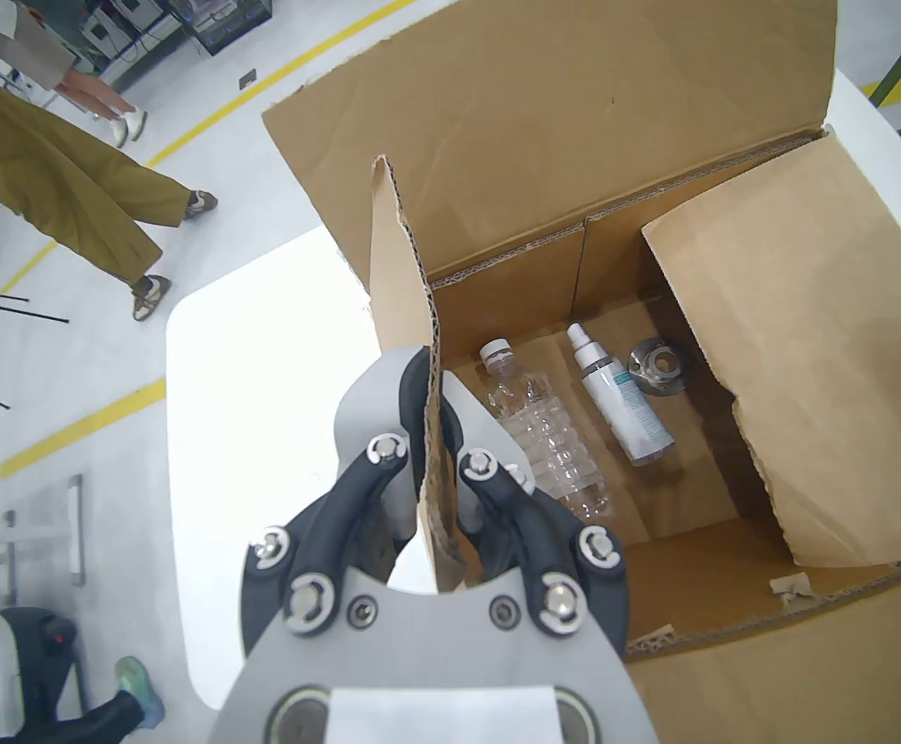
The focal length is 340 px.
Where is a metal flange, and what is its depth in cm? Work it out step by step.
Pixel: (658, 366)
Endpoints: (641, 342), (673, 395)
Size in pixels = sqrt((673 - 641)^2 + (395 - 342)^2) = 62 px
Real size ≈ 5.8 cm
Depth = focal length * real size / size in pixels = 340 * 5.8 / 62 = 31.8 cm
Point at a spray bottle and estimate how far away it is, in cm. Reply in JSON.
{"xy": [623, 408], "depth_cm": 28.6}
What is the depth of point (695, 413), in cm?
30.2
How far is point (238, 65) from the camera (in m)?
1.787
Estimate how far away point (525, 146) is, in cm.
18.5
